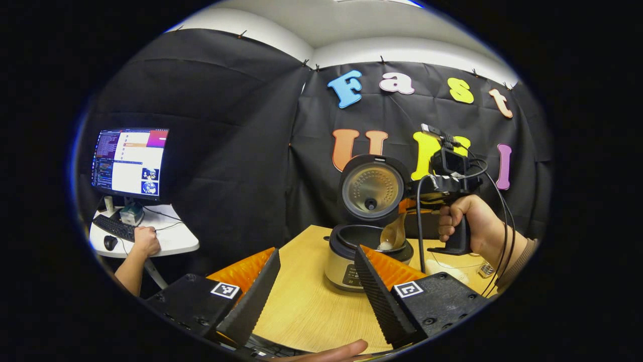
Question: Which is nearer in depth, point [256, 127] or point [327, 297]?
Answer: Pretty sure it's point [327, 297].

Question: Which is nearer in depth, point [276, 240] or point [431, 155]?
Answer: Pretty sure it's point [431, 155].

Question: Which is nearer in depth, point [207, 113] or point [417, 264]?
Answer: Pretty sure it's point [417, 264].

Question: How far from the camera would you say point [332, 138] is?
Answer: The camera is 36.1 inches from point [332, 138].

